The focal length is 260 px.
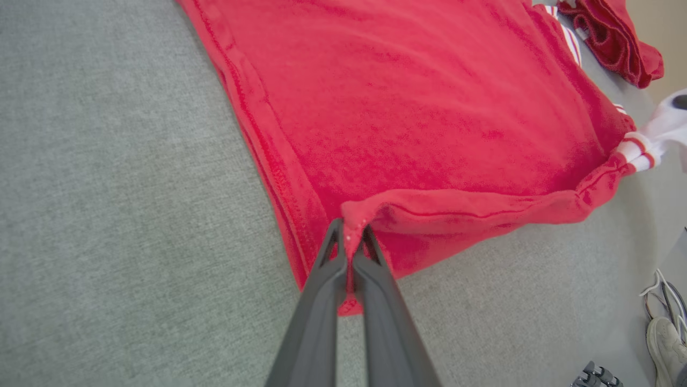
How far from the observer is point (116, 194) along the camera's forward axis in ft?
0.390

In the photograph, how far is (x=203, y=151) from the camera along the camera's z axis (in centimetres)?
13.6

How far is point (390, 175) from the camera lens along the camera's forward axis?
16.1 centimetres

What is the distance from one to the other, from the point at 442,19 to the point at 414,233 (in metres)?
0.192

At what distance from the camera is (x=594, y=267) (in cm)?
20.1

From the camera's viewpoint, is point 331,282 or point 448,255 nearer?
point 331,282

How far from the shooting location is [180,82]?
0.478 feet

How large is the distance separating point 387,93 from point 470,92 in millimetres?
73

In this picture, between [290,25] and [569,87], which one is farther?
[569,87]

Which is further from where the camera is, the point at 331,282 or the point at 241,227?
the point at 241,227

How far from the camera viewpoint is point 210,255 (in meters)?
0.122

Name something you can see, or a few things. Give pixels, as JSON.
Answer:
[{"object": "shoe", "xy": [665, 343]}]

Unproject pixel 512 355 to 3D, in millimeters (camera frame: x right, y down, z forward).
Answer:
(109, 105, 163)

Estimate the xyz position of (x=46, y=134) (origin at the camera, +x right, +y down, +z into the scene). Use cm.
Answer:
(-13.8, -2.6, 11.9)

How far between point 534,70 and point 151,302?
1.102 ft

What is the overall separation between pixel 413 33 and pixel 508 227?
15.9cm

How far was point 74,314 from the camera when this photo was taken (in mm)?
102

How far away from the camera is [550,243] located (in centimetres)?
19.2
